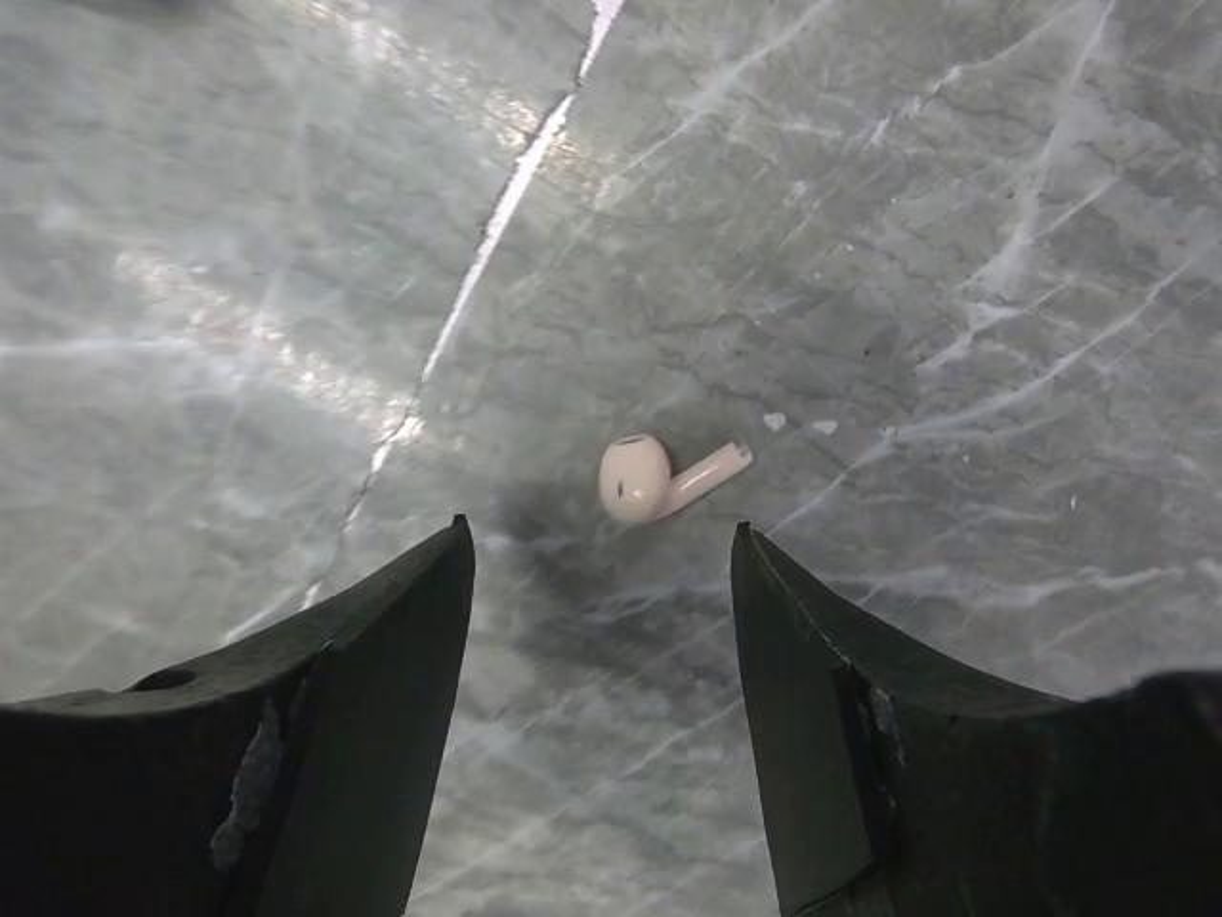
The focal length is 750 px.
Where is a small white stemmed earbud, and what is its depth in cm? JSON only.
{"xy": [638, 491], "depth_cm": 16.0}
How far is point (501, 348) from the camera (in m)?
0.16
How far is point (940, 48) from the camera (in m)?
0.14
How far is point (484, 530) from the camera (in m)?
0.17
